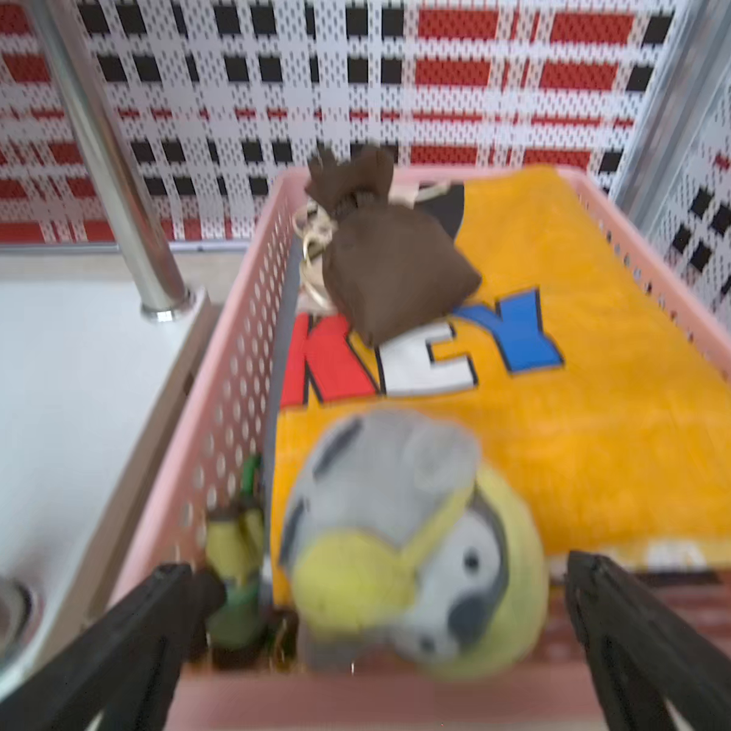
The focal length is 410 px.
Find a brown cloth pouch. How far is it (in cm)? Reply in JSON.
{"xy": [392, 265], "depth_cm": 21.1}
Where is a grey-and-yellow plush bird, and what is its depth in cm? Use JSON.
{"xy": [424, 545], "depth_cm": 10.1}
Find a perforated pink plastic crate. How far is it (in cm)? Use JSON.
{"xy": [233, 354], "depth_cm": 20.7}
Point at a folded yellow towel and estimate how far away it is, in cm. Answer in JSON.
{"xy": [581, 392], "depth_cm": 18.3}
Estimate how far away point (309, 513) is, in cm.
11.2
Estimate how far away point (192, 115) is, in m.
0.402
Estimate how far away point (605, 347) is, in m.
0.201
